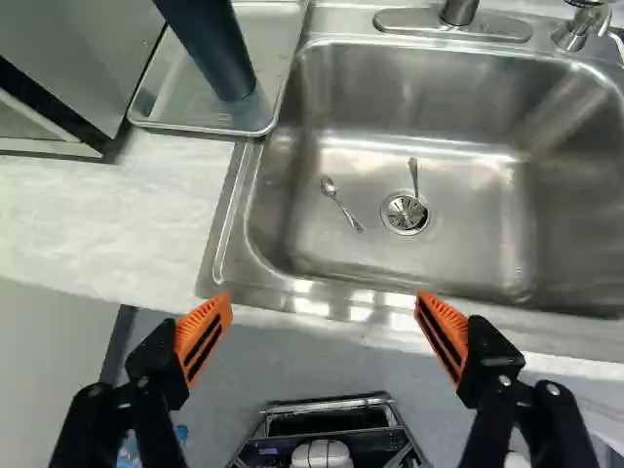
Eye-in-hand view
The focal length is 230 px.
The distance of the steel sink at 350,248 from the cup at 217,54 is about 320 mm.
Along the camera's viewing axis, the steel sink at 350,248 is 391 mm out.
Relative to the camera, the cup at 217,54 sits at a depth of 288 mm.
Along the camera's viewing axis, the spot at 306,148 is 464 mm out.
